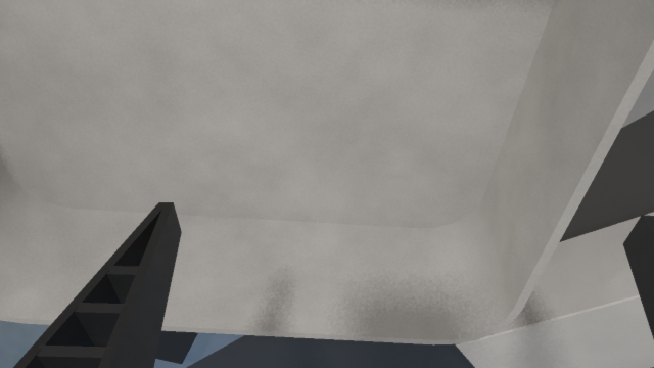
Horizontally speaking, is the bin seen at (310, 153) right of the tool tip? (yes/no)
no

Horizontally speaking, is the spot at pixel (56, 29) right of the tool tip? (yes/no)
no

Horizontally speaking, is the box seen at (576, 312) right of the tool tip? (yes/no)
yes

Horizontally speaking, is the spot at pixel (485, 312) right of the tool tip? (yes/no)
yes

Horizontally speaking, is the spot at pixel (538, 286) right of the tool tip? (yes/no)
yes

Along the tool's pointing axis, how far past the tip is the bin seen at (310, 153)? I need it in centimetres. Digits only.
11.0

